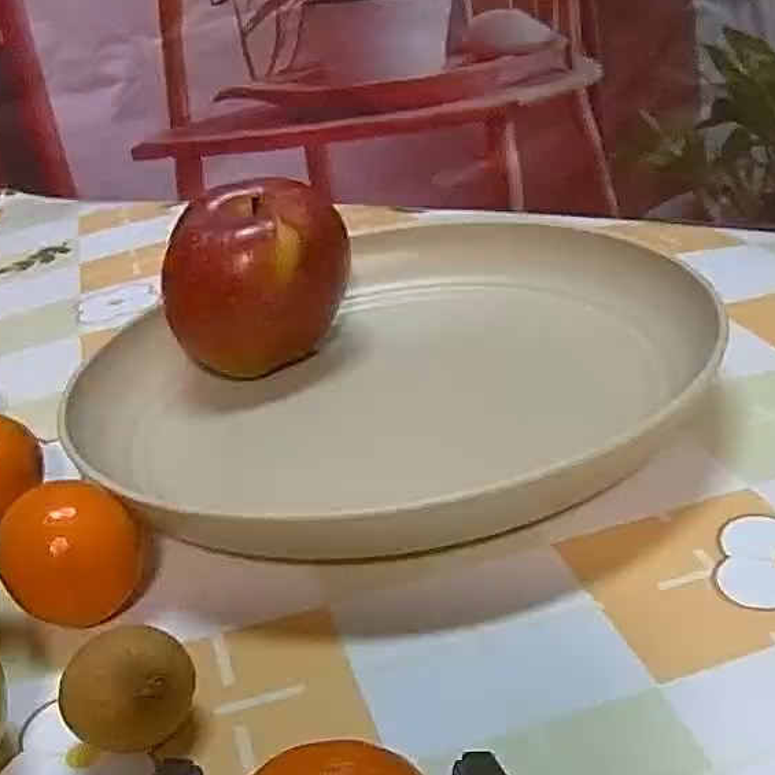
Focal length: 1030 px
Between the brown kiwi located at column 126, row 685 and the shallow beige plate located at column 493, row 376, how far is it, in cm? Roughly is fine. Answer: 16
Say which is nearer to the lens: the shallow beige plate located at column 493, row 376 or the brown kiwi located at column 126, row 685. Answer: brown kiwi
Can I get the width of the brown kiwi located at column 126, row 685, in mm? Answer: 27
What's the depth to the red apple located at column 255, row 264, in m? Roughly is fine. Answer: 0.31
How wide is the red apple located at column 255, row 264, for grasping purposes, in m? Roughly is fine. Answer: 0.06
